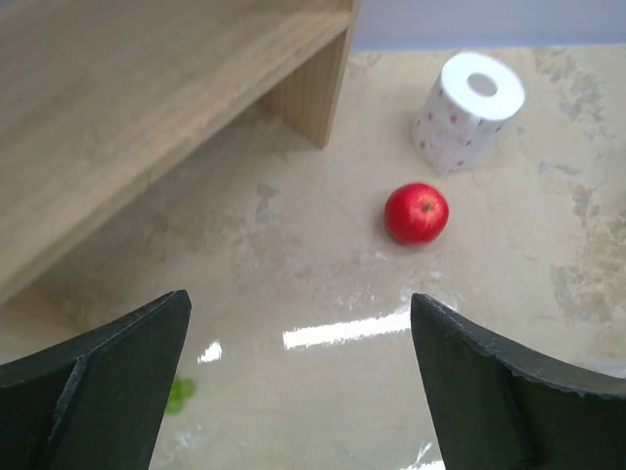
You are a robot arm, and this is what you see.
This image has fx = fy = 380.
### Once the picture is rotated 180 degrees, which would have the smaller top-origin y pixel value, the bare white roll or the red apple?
the red apple

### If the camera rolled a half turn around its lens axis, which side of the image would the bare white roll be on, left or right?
left

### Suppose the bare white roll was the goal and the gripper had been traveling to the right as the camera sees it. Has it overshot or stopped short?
stopped short

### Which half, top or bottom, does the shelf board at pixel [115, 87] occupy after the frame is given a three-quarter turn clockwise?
bottom

